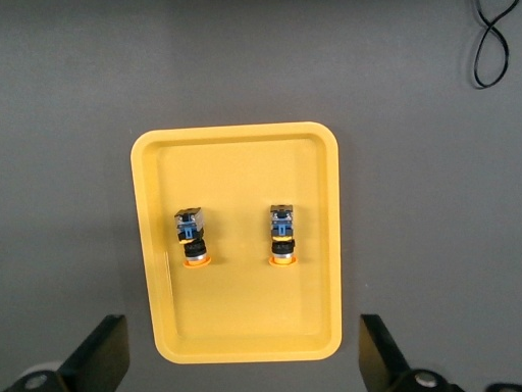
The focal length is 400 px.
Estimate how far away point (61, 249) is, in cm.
57.3
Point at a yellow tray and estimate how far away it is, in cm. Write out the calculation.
Pixel: (235, 309)
Edges: (143, 249), (338, 239)
Apparent size = sqrt((338 - 143)^2 + (249 - 239)^2) = 195 px
True size ≈ 26.2 cm
Depth = focal length * true size / apparent size = 400 * 26.2 / 195 = 53.7 cm
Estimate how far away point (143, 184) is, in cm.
51.5
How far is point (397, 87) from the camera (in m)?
0.506
